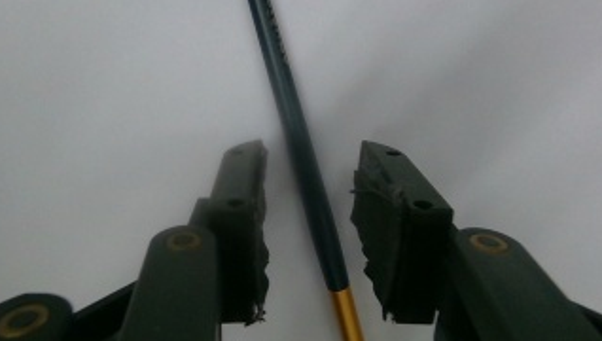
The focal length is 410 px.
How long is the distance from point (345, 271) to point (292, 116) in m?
0.055

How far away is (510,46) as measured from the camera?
4.96 inches

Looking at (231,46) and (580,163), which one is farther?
(580,163)

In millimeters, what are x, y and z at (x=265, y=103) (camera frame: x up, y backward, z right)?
(20, -122, -11)

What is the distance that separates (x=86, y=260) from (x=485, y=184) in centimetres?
13.1

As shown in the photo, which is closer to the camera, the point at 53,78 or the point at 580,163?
the point at 53,78

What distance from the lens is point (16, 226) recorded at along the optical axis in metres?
0.123

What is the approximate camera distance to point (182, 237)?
72mm

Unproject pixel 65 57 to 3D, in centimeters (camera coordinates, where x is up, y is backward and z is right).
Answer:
(3.2, -11.2, -6.8)

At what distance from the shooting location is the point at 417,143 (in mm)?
131

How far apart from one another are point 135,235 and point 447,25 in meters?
0.115

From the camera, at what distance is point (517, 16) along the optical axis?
0.124 metres

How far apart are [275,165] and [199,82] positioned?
0.034 m

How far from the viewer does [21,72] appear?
0.366 feet

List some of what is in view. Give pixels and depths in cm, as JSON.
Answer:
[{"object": "pencil", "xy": [296, 135], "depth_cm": 12.3}]

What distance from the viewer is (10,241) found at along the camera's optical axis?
12.5cm

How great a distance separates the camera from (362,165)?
115 mm
